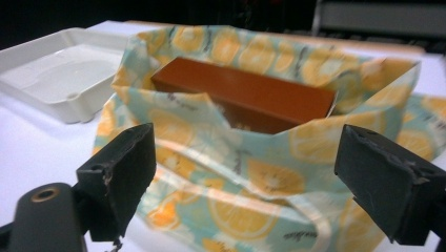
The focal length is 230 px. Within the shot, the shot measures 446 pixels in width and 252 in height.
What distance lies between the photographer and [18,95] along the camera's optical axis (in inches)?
13.35

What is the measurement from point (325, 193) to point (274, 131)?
65mm

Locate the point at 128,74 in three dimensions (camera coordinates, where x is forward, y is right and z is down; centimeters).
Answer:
(22.4, -9.3, -5.1)

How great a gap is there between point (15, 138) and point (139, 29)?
0.417 m

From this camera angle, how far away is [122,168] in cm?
7.0

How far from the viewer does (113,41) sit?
1.509ft

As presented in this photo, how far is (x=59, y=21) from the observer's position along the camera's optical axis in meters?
0.811

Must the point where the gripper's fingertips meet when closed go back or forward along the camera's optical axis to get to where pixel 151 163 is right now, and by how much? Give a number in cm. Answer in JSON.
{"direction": "back", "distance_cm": 2.4}

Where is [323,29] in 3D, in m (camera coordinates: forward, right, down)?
(1.653, 0.733, -0.698)

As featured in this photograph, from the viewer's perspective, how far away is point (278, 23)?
1.921m

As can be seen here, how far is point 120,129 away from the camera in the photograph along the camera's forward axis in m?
0.237

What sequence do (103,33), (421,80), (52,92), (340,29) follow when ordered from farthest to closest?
(340,29)
(103,33)
(52,92)
(421,80)

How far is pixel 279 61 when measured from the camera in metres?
0.241

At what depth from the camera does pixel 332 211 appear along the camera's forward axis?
144 mm

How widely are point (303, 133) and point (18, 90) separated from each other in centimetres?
38.5

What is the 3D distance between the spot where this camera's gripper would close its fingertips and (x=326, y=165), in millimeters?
61

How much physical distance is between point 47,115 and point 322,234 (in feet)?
1.194

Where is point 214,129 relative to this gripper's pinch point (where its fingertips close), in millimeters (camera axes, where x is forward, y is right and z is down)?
(71, -16, -3)

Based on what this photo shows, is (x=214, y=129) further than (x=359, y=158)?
Yes

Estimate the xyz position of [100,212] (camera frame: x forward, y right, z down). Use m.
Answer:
(0.065, -0.035, 0.025)

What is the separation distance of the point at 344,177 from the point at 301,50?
0.545 ft

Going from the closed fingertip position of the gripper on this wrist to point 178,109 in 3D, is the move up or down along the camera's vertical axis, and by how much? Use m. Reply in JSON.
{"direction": "up", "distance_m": 0.020}

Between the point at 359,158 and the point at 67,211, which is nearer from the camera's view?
the point at 67,211

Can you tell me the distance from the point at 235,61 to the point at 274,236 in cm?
20.1

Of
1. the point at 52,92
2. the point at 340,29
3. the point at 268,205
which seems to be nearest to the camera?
the point at 268,205

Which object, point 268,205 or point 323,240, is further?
point 268,205

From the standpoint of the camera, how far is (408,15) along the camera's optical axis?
143.5 cm
